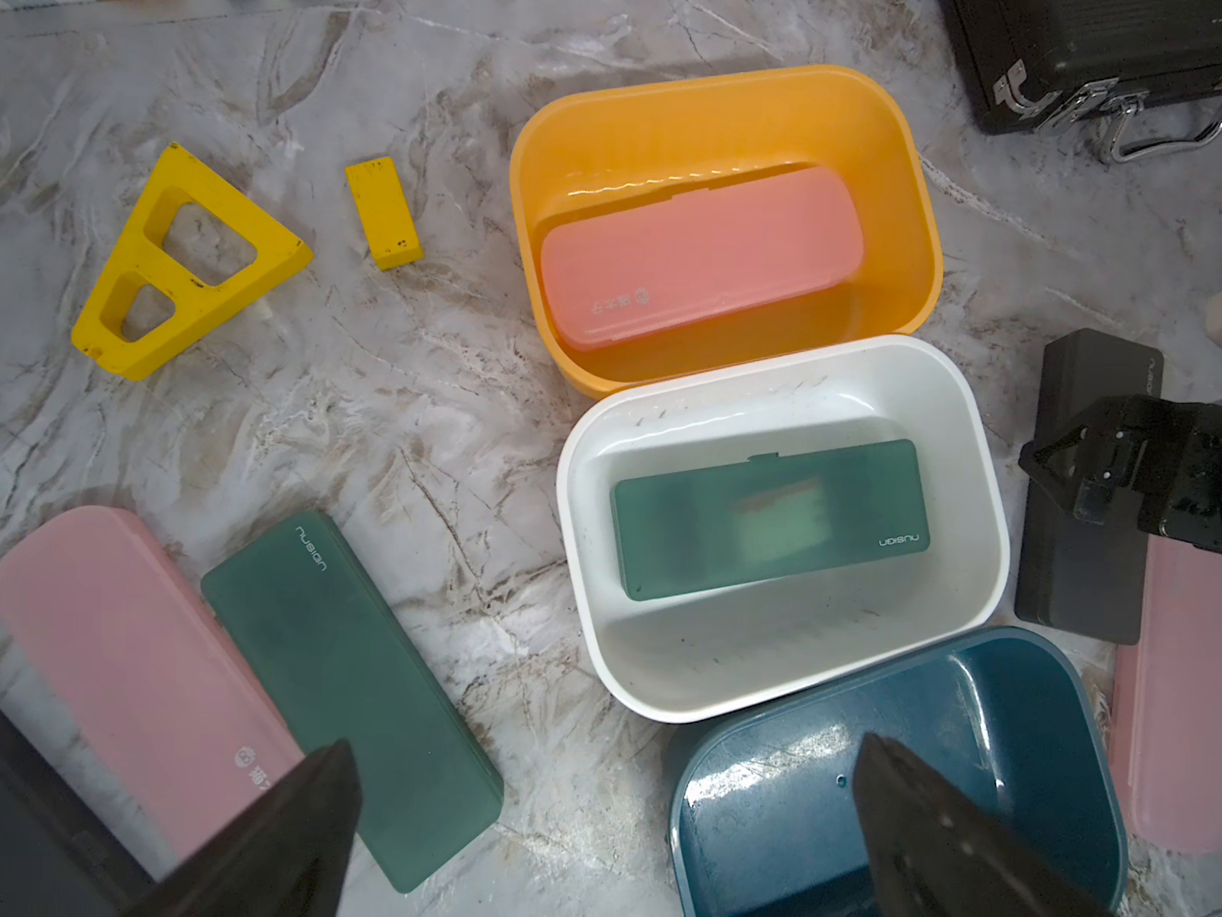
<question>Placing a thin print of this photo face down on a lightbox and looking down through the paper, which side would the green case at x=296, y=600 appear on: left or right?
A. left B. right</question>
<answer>B. right</answer>
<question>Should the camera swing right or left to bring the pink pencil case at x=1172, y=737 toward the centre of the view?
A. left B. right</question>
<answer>B. right</answer>
